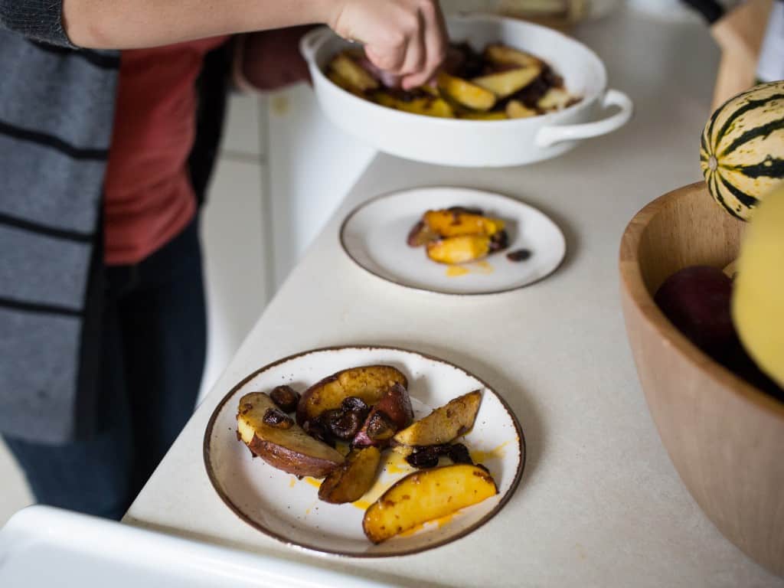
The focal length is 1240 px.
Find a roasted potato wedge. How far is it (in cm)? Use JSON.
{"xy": [426, 499], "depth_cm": 82.8}
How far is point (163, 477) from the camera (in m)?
0.86
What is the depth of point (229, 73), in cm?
155.4
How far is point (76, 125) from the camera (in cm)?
120.5
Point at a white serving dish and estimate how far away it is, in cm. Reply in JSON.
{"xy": [479, 132], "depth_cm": 110.7}
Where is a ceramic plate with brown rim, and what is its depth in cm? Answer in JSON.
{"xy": [345, 521], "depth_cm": 83.8}
